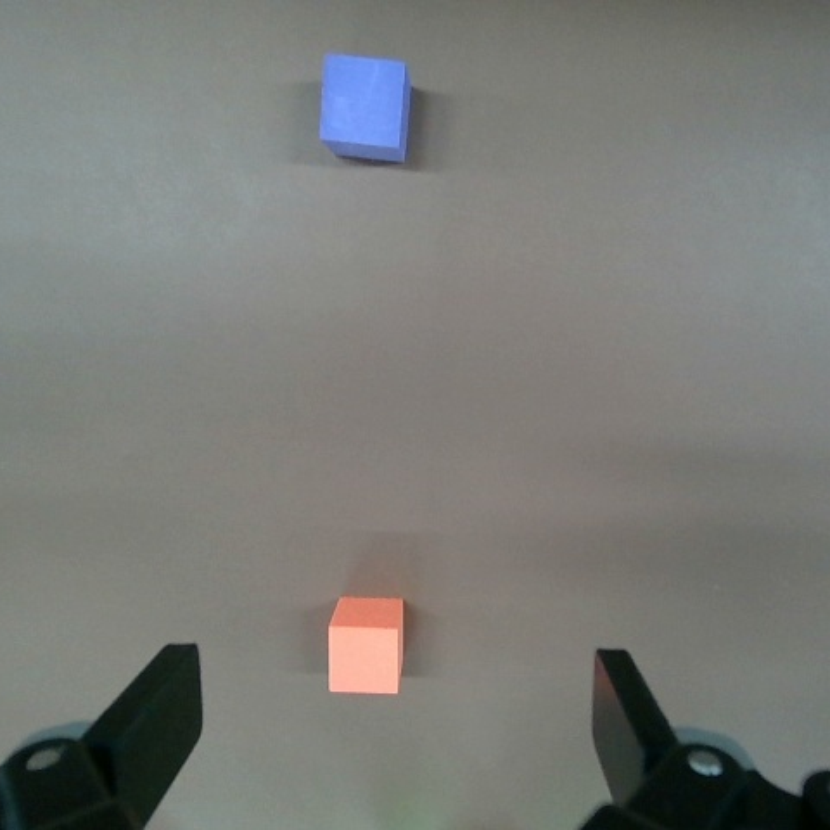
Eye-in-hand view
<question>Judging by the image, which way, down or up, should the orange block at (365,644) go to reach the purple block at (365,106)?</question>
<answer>up</answer>
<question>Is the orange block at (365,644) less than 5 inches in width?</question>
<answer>Yes.</answer>
